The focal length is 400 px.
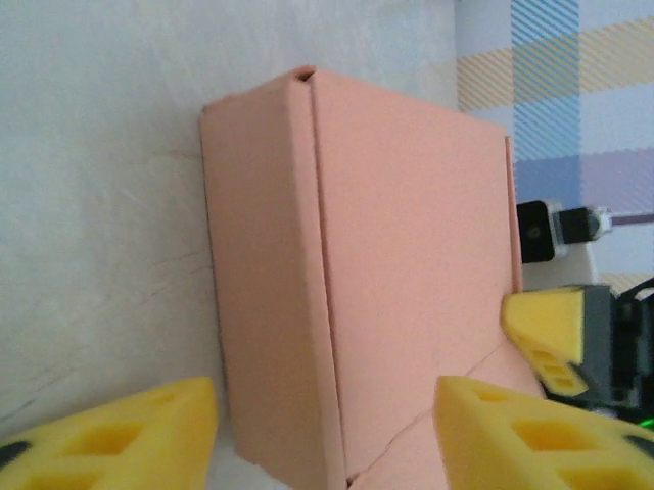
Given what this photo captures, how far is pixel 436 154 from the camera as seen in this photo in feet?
0.458

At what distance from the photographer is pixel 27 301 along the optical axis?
7.3 centimetres

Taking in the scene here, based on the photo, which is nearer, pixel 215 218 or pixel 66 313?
pixel 66 313

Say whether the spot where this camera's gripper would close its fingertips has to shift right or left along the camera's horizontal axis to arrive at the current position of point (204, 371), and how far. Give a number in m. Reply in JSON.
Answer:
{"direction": "left", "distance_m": 0.034}

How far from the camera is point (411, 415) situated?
127 mm

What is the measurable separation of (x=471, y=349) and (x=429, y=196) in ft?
0.224

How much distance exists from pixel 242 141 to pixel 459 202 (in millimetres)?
91

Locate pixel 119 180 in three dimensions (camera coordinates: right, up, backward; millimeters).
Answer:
(-46, 15, -91)

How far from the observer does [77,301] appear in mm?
82

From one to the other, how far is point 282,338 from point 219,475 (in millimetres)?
53

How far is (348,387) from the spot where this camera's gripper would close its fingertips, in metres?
0.012

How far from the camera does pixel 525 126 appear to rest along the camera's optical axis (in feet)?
1.989

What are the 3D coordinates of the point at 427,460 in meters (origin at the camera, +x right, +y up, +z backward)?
(0.036, -0.072, -0.134)

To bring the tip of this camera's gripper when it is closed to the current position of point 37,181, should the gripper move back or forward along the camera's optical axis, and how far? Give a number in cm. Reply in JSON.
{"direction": "back", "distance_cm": 1.8}

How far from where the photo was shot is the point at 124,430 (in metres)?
0.070

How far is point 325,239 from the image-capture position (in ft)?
0.314

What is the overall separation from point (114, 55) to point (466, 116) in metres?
0.126

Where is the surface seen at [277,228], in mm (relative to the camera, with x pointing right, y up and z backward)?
(-10, 4, -96)

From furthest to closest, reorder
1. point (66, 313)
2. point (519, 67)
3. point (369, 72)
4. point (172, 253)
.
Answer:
1. point (519, 67)
2. point (369, 72)
3. point (172, 253)
4. point (66, 313)

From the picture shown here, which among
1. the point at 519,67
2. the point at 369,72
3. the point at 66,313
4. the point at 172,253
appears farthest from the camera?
the point at 519,67

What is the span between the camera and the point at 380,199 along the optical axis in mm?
113

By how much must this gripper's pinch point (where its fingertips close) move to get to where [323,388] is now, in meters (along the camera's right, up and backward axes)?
(0.000, 0.001, -0.003)

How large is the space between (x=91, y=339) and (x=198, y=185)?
0.161ft

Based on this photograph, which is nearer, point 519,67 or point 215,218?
point 215,218

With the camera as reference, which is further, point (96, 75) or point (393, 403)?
point (393, 403)

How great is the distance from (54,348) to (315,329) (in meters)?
0.053

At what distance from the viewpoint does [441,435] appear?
9.0cm
